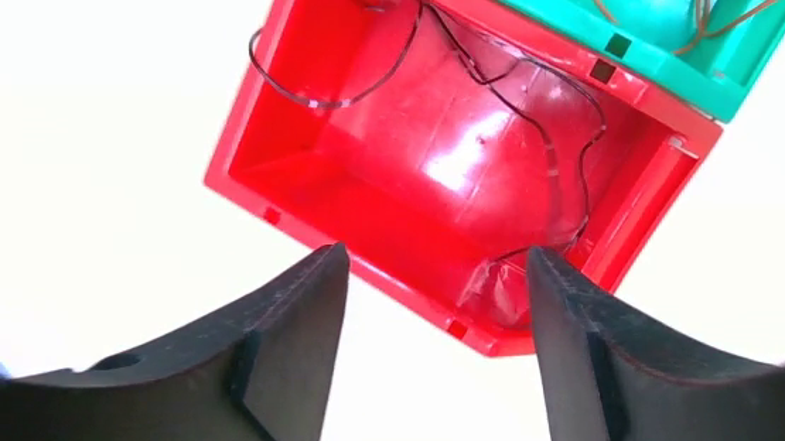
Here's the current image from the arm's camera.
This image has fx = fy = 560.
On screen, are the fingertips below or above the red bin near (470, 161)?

The fingertips appear below the red bin near (470, 161) in the photo.

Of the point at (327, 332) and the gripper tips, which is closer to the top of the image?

The gripper tips are nearer the top of the image than the point at (327, 332).

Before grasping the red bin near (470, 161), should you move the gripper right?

yes

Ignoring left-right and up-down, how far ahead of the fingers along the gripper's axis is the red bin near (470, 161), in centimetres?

The along-axis distance from the fingertips to the red bin near (470, 161) works out to 11.2 cm.

